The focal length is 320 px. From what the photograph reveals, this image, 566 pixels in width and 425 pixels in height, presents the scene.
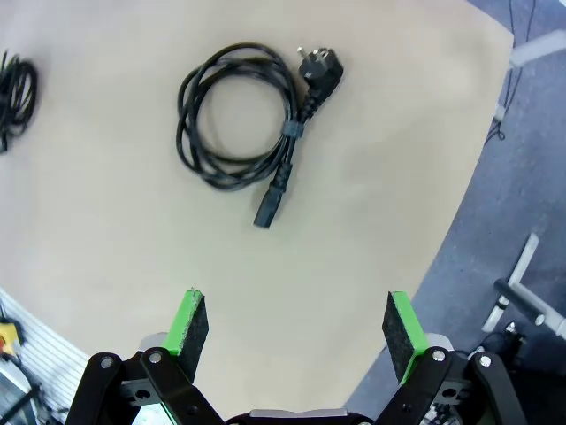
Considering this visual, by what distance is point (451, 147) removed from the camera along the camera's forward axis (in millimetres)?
283

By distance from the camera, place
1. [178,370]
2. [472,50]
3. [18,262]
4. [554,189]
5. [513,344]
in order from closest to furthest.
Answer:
[178,370]
[472,50]
[18,262]
[554,189]
[513,344]

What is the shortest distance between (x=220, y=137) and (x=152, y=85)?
9.7 cm

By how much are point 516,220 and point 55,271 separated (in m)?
1.529

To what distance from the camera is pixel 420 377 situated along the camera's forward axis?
8.1 cm

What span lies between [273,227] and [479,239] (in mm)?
1191

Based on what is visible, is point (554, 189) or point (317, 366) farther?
point (554, 189)

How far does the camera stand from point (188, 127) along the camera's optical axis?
292 mm

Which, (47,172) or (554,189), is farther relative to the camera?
(554,189)

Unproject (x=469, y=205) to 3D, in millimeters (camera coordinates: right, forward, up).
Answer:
(747, 1148, 62)

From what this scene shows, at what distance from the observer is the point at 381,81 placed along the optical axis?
27.7 centimetres

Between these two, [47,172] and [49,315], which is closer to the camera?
[47,172]

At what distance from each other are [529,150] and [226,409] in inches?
56.41

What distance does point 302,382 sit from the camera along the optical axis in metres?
0.351

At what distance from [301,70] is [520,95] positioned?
131.3 centimetres

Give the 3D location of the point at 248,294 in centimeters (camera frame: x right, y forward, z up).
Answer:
(-3.6, 33.2, -7.7)

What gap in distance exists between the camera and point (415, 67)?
0.886ft

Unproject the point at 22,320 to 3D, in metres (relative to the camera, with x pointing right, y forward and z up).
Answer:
(-0.646, 0.577, -0.244)

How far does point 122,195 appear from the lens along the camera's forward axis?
32.3cm

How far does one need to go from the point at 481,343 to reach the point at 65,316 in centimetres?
160.7

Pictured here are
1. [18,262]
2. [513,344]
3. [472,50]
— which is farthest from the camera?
[513,344]

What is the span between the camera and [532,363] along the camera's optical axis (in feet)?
4.096

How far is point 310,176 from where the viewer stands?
11.88 inches
